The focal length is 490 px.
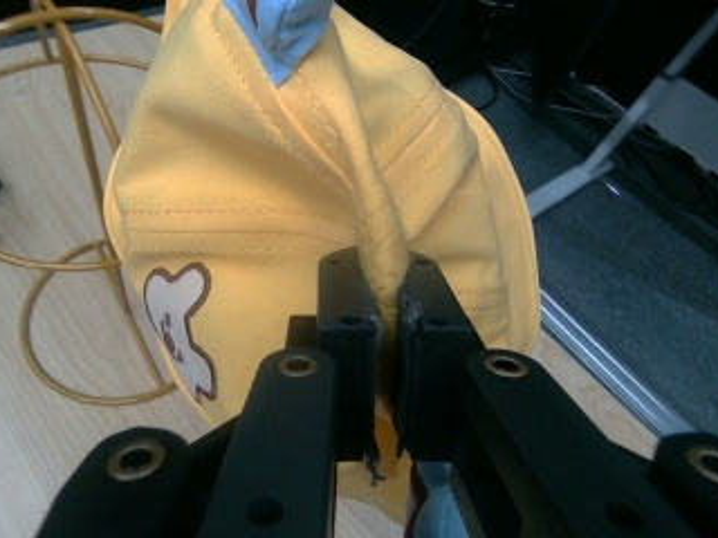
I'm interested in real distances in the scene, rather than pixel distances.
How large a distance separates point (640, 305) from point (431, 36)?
95.7 centimetres

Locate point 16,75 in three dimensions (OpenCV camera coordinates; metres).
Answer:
(-0.385, -0.219, 0.519)

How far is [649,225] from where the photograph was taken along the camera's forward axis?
160.4 cm

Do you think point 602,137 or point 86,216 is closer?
point 86,216

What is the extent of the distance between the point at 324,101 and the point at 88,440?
0.342 meters

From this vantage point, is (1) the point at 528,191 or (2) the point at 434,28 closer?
(2) the point at 434,28

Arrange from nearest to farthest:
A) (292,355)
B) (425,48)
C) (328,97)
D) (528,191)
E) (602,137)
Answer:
(292,355) → (328,97) → (425,48) → (528,191) → (602,137)

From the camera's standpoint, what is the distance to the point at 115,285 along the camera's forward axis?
1.327 ft

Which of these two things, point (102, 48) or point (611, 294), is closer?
point (102, 48)

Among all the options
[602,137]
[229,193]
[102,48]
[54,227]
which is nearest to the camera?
[229,193]

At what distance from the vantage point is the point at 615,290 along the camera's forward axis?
140.7 centimetres

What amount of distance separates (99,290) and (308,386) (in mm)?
398

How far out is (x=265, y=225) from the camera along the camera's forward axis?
0.120m

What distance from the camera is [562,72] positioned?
1474 mm

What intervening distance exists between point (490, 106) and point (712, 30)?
0.667 metres

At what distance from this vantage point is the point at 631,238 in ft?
5.070

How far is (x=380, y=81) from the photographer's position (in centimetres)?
11.8

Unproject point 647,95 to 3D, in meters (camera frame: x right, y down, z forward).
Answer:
(0.803, -0.487, 1.416)

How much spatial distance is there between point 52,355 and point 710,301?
5.471 ft

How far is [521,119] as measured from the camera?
1773 millimetres

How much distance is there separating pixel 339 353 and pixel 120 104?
21.66 inches

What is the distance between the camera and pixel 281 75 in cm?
9.5

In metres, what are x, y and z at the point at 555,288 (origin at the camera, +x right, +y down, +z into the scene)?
(0.528, 0.052, 1.358)
